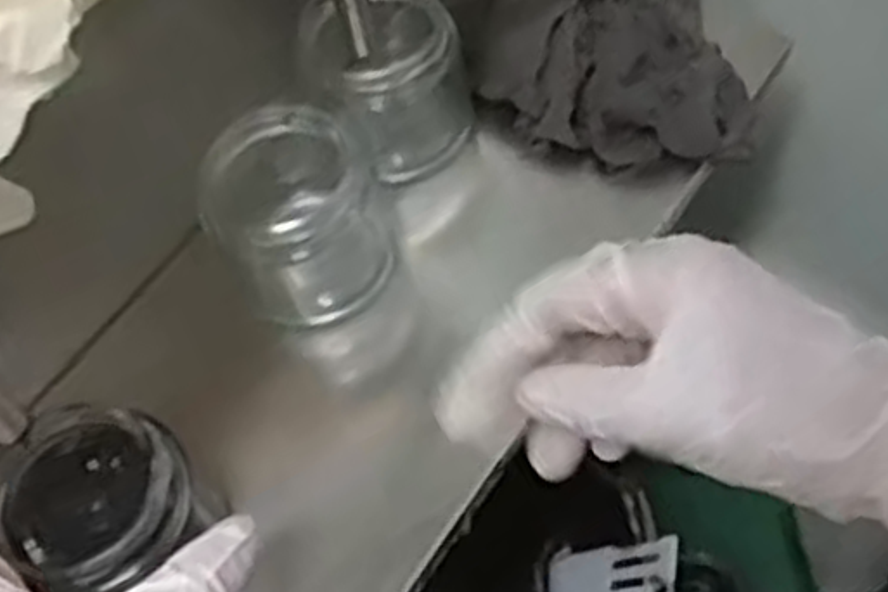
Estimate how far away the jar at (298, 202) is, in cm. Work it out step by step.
Opposite edges: (235, 120), (360, 310)
Actual span: about 9.1 cm
Span in the image = sqrt((360 - 235)^2 + (310 - 120)^2) = 227 px
Focal length: about 1210 px
Depth = focal length * actual span / span in the image = 1210 * 9.1 / 227 = 48.5 cm
